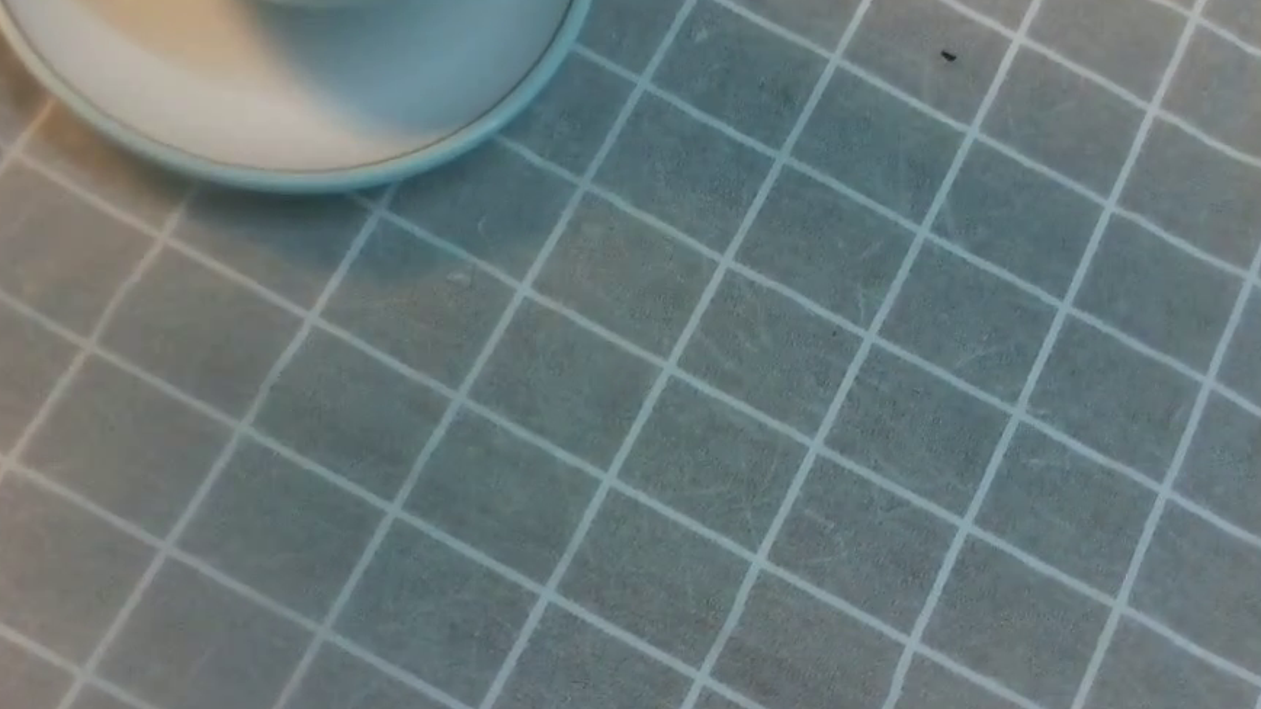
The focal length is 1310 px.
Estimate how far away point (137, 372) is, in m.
0.368
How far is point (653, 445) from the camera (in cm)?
38.1
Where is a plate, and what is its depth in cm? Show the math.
Position in the image: (281, 127)
Opposite edges: (31, 75), (552, 75)
Size in the image = 552 - 31 = 521 px
Actual size ~ 14.5 cm
Distance = focal length * actual size / size in the image = 1310 * 14.5 / 521 = 36.5 cm
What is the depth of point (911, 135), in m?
0.414
